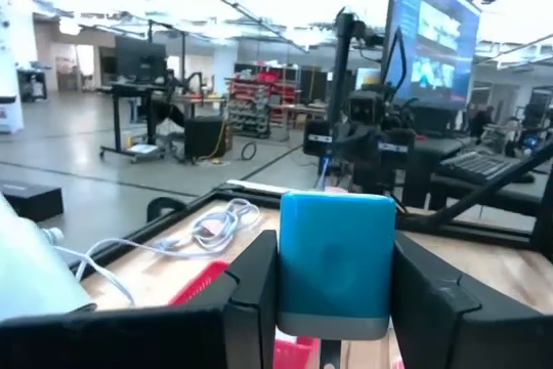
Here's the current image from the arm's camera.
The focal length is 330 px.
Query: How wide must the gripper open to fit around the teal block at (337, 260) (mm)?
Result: My estimate is 29 mm.
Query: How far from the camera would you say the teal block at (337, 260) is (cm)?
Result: Its depth is about 8.6 cm.
